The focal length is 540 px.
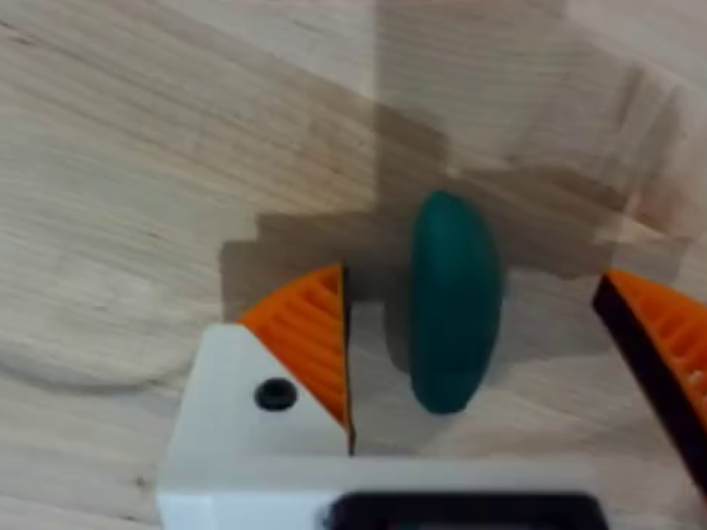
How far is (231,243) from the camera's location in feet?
0.617

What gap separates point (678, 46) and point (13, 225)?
0.227 metres

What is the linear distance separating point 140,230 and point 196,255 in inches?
0.80

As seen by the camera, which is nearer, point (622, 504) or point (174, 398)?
point (174, 398)

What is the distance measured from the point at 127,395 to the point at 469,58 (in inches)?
7.07

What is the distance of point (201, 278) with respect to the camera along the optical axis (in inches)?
7.62

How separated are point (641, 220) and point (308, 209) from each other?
12.5 centimetres

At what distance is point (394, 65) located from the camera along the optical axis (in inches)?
6.63

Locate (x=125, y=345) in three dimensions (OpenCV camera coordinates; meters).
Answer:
(-0.087, 0.031, 0.204)

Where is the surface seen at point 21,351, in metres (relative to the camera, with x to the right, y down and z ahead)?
(-0.125, 0.033, 0.200)

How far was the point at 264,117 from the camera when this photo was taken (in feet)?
0.560

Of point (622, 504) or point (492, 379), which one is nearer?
point (492, 379)

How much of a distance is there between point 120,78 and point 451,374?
142 millimetres

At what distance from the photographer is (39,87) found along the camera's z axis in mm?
160

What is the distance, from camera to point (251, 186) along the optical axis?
17.9 cm

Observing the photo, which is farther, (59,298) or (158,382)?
(158,382)

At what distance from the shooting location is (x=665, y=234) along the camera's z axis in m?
0.209

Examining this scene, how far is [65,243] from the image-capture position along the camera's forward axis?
182 millimetres

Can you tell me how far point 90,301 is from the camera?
7.60 inches

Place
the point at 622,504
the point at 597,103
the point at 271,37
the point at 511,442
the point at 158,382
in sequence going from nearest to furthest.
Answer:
1. the point at 271,37
2. the point at 597,103
3. the point at 158,382
4. the point at 511,442
5. the point at 622,504

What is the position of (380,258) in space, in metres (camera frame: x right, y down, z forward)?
(0.010, -0.002, 0.197)

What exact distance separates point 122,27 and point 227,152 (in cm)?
4.6

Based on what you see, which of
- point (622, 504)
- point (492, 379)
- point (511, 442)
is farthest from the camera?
point (622, 504)
